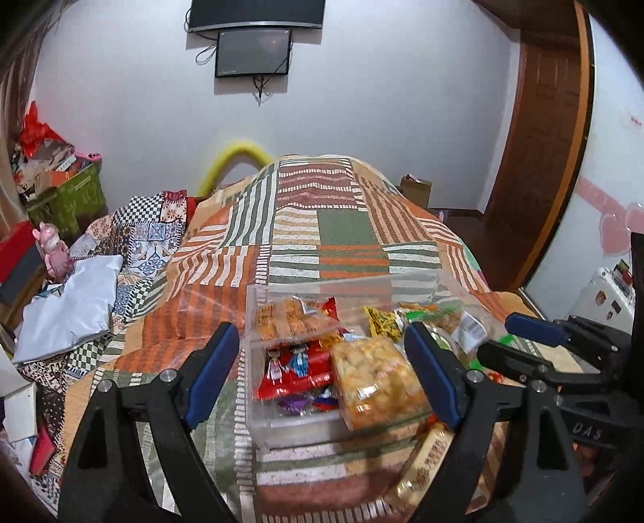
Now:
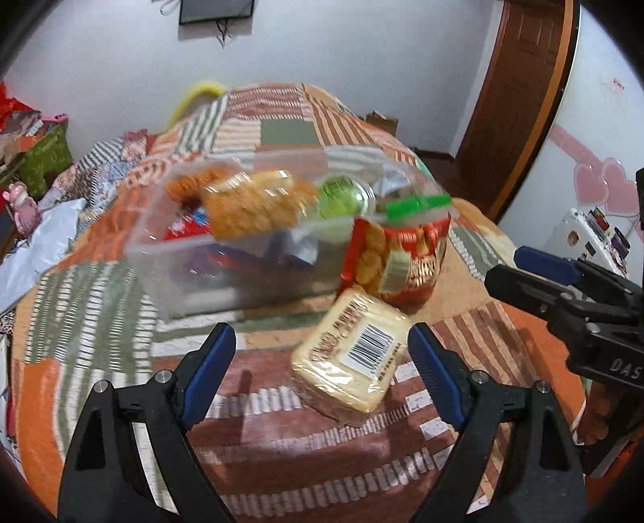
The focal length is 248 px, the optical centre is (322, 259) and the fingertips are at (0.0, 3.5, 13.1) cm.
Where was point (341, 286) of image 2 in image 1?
[426, 425]
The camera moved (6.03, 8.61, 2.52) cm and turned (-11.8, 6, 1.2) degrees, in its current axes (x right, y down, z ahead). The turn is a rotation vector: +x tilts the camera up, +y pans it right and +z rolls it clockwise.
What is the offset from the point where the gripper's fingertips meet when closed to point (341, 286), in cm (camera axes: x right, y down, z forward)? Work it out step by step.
Match in image 1: (426, 425)
Lens distortion: too large to triangulate
Estimated depth ≈ 17.5 cm
Right of the camera = (x - centre x) * depth / focal length = (341 - 322) * 17.5 / 248 = 1.3 cm
Down from the camera = (y - centre y) * depth / focal length = (286 - 259) * 17.5 / 248 = 1.9 cm
Offset = (right, down, depth) - fingertips = (1.3, 1.9, 17.5) - (0.0, 3.5, 13.1) = (1.3, -1.6, 4.4) cm
Between the fingers? no
